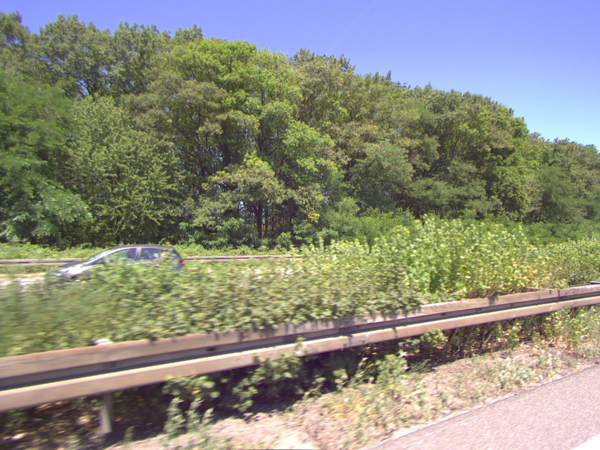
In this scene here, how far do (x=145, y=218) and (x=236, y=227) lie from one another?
6.88m

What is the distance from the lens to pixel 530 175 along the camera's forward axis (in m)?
58.9

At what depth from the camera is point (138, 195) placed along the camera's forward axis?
2556 cm

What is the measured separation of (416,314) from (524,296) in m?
2.09

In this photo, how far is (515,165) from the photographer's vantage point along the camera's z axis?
54005mm

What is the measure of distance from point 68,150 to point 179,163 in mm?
7897

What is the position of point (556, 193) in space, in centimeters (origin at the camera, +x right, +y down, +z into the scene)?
(3876, -461, 5764)

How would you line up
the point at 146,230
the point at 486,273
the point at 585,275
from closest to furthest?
the point at 486,273 < the point at 585,275 < the point at 146,230

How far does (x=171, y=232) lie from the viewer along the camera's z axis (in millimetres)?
30679

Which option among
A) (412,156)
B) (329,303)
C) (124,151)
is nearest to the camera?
(329,303)

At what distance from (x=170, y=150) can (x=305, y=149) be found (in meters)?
11.8

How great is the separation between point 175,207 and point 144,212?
277cm

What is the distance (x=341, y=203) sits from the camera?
3339cm

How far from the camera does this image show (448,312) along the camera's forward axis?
4224 millimetres

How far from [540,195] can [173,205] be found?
56729 mm

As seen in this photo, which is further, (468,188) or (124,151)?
(468,188)

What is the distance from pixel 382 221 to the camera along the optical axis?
35.2 meters

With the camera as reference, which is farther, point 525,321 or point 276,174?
point 276,174

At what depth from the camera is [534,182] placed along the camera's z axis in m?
57.6

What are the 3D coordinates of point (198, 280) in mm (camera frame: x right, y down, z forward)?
(-897, 471, 3220)

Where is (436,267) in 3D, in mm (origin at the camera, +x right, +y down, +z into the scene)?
(1669, 502, 4615)

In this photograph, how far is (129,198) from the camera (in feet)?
96.1
